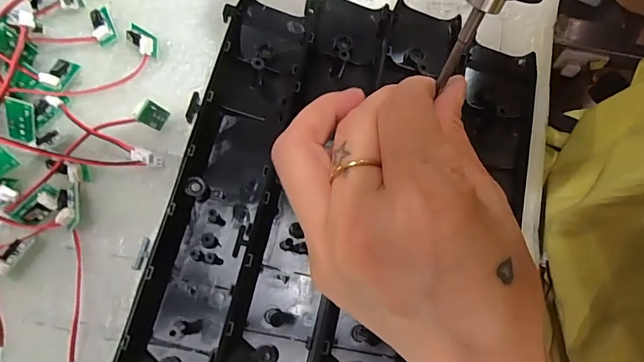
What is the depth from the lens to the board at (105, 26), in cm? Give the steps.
Edges: (96, 8), (108, 44)
Real span parallel to the image plane ≈ 2.7 cm
Span in the image = √((108 - 96)² + (44 - 8)²) = 38 px
Focal length ≈ 400 px
Depth = focal length × real span / span in the image = 400 × 2.7 / 38 = 28.4 cm
